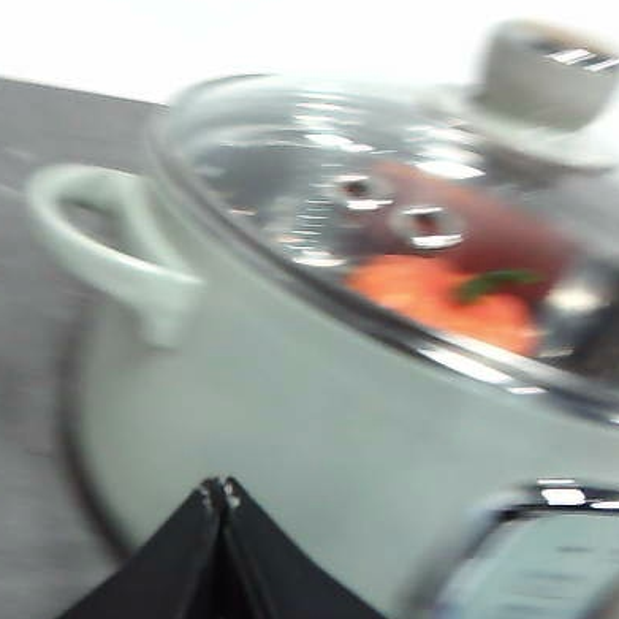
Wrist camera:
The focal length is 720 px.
To bring the orange pumpkin near (437,292) to the steamer near (287,436), should the robot move it toward the left or the right side of the image?
Answer: left
In the image, going from the orange pumpkin near (437,292) to the steamer near (287,436), is the direction up or down?
Answer: down
Which way does the steamer near (287,436) need to move relative to the camera to reach the orange pumpkin near (437,292), farther or closer?
Answer: farther
